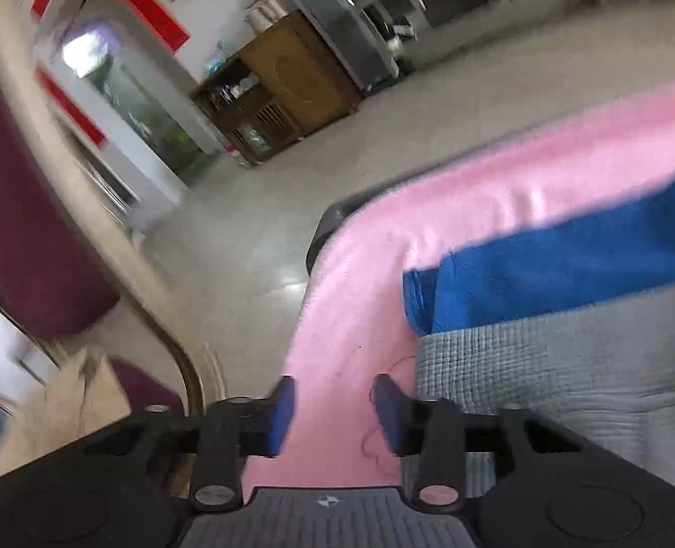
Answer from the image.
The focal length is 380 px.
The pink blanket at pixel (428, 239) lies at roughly 23.6 centimetres from the camera.
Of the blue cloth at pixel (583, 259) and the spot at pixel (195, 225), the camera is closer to the blue cloth at pixel (583, 259).
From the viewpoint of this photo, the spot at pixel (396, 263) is 23.8 centimetres away.
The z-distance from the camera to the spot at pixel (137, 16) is 190.6 centimetres.
